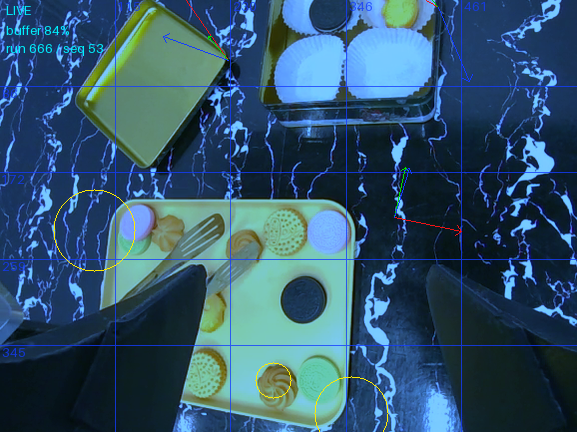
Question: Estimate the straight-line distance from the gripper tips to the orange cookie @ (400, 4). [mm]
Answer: around 348 millimetres

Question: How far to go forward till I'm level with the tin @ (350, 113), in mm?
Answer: around 250 millimetres

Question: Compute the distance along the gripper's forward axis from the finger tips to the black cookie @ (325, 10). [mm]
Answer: around 365 millimetres

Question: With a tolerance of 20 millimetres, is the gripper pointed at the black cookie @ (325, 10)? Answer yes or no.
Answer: no

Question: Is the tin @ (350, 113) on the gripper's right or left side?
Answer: right

